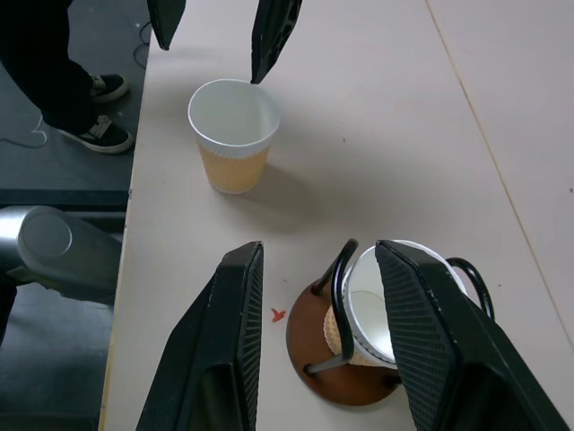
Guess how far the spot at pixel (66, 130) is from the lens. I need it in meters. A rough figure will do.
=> 1.16 meters.
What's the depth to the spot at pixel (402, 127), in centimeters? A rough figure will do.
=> 41 centimeters.
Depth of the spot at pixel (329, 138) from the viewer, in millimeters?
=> 391 millimeters.
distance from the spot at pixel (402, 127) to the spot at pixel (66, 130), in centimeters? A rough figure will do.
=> 115 centimeters.
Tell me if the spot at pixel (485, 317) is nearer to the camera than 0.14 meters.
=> Yes.
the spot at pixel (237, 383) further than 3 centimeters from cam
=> Yes.
